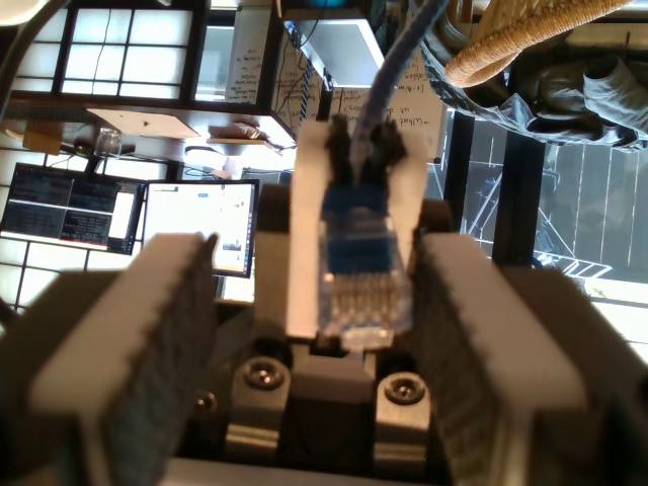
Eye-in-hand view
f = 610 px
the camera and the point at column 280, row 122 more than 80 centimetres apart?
yes
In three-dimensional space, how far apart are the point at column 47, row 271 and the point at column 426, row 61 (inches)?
The distance is about 66.0 inches.
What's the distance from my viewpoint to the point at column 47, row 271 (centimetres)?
The depth is 247.7 centimetres.
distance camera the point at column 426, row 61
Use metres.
1.836 metres or so.
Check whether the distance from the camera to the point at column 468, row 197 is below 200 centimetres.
no
